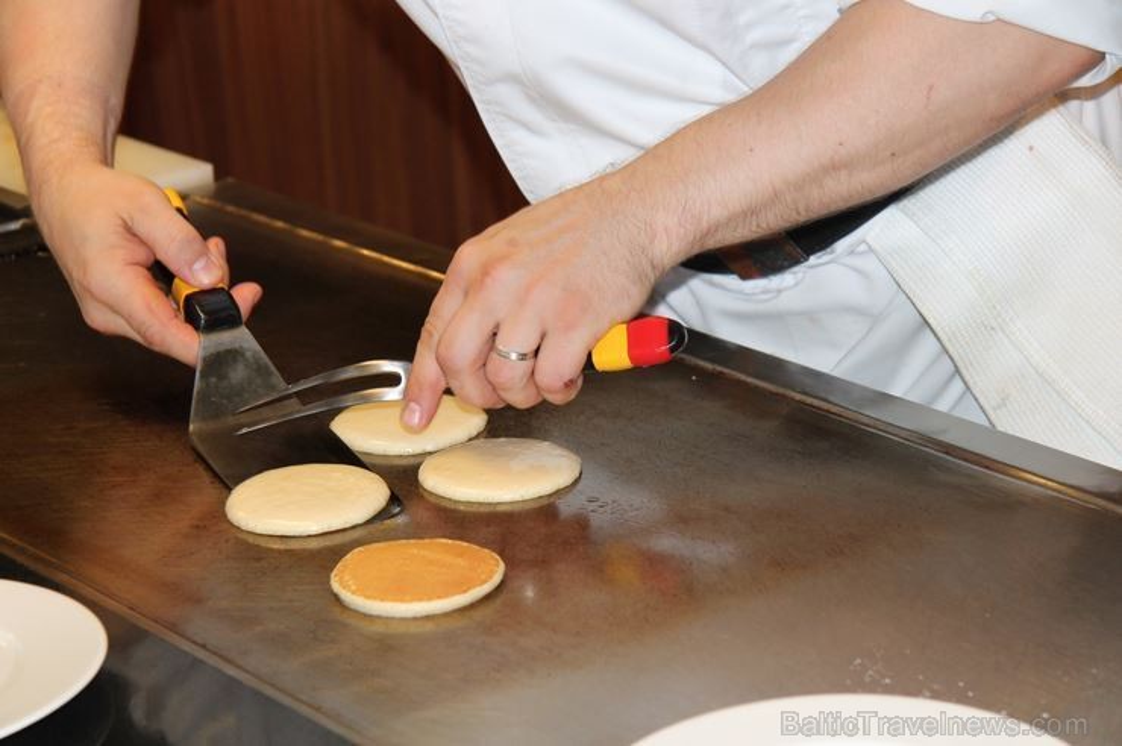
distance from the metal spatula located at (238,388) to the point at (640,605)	29.0 cm
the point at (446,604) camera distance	111.8 cm
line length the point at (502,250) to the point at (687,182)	9.9 cm
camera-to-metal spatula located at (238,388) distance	129.2 cm
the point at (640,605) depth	112.3 cm
